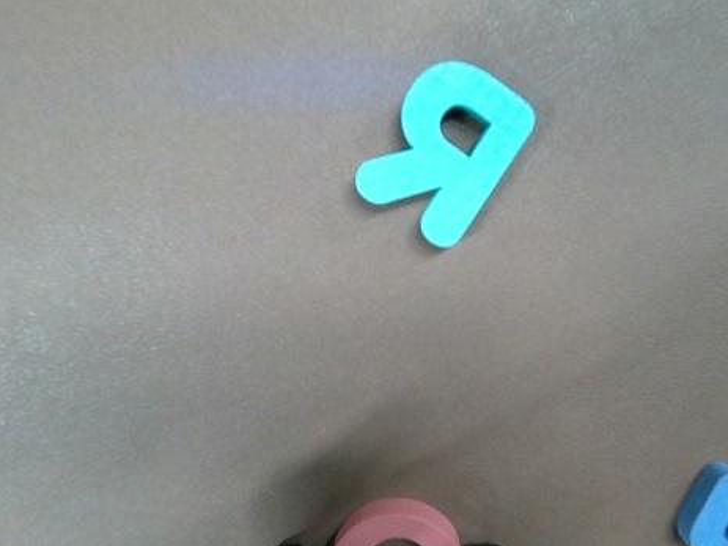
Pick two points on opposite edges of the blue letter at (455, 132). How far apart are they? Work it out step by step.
Actual size ≈ 2.8 cm
Opposite edges: (414, 196), (492, 78)
Size in the image = √((492 − 414)² + (196 − 78)²) = 141 px
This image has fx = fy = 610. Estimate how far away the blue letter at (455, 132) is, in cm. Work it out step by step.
Depth = focal length × actual size ÷ size in the image = 610 × 2.8 ÷ 141 = 12.1 cm
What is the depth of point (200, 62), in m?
0.12
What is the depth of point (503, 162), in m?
0.13
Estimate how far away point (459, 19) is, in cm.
12.5
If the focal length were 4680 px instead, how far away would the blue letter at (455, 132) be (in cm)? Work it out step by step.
Depth = focal length × actual size ÷ size in the image = 4680 × 2.8 ÷ 141 = 92.9 cm
